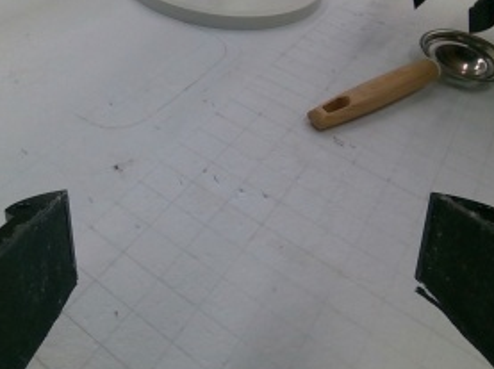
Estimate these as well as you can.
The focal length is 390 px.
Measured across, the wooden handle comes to 0.02 m.
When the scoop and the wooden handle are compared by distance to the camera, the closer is the wooden handle.
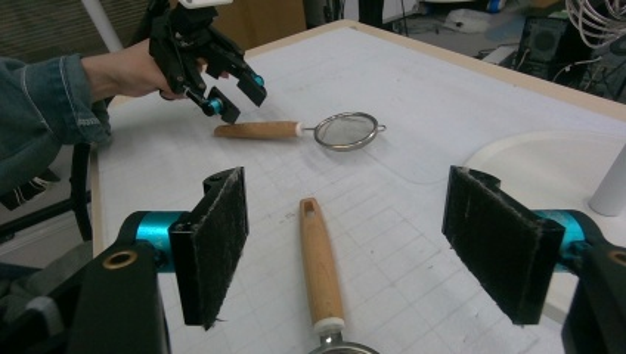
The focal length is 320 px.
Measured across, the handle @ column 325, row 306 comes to 0.02 m.
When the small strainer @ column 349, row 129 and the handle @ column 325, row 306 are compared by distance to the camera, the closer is the handle.
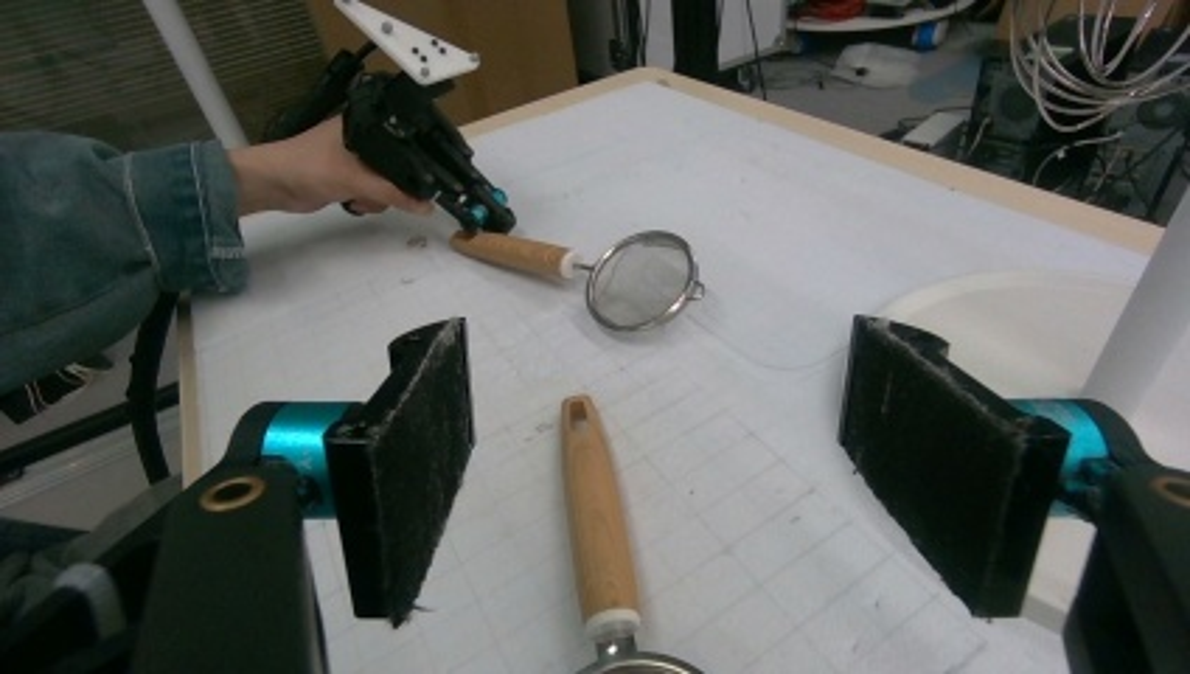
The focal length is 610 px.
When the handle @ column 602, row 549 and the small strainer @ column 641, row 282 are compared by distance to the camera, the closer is the handle.
